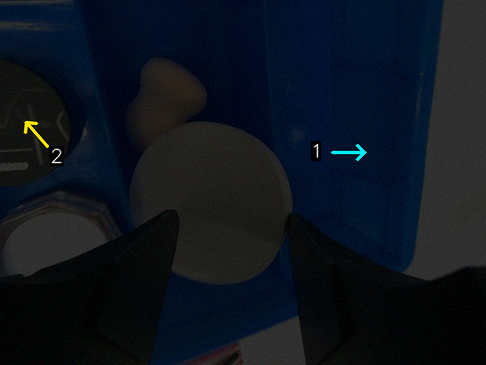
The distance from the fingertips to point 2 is 111 millimetres.
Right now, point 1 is 122 millimetres from the gripper tips.
